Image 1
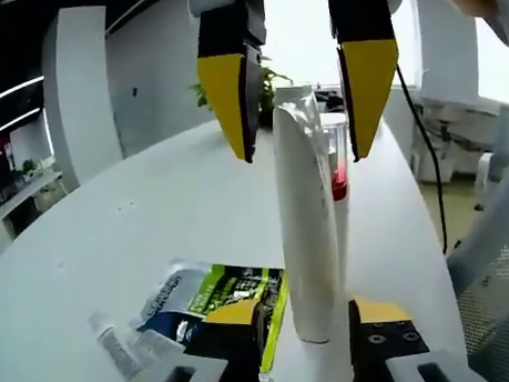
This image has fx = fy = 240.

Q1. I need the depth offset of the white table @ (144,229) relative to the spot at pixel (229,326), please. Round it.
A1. Looks like 31 cm.

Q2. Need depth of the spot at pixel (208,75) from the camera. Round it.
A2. I'd estimate 9 cm.

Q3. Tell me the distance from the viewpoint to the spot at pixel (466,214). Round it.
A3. 128 cm.

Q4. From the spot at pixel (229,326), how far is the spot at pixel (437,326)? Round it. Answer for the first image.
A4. Estimated: 19 cm.

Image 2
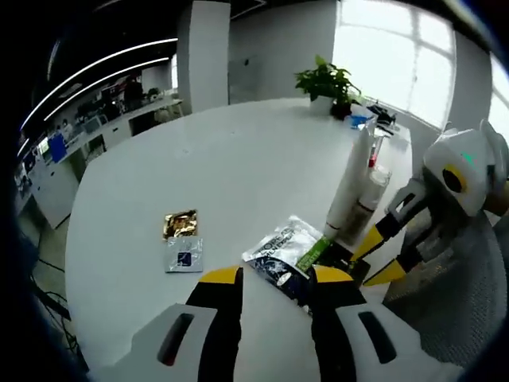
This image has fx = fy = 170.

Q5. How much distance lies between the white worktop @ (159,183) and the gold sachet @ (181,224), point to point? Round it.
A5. My estimate is 17 cm.

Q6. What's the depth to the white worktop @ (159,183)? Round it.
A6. It's about 35 cm away.

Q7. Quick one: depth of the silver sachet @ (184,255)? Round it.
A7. That's 22 cm.

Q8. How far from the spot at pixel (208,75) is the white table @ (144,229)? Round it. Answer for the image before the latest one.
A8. Approximately 37 cm.

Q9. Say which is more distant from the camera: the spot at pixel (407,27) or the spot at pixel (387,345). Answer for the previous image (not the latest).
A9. The spot at pixel (407,27), by depth.

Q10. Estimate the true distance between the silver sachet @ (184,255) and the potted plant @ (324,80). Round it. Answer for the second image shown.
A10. Looks like 105 cm.

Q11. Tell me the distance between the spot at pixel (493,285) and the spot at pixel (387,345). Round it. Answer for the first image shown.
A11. Roughly 20 cm in a straight line.

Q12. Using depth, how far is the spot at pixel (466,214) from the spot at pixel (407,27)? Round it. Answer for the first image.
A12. Best guess: 185 cm.

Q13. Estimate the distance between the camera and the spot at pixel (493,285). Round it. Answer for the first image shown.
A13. That's 12 cm.

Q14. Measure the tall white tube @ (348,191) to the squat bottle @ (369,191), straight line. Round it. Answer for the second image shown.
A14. That's roughly 3 cm.

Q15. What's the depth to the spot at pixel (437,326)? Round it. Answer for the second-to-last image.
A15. Close to 13 cm.

